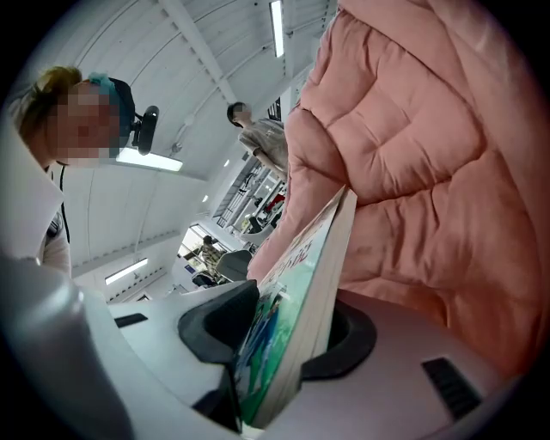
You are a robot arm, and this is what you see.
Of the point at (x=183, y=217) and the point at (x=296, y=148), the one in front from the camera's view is the point at (x=296, y=148).
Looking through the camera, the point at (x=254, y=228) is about 2.336 metres away.
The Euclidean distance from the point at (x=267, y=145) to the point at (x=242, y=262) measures 1.079 metres.
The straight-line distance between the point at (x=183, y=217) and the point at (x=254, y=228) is 2.539 metres.
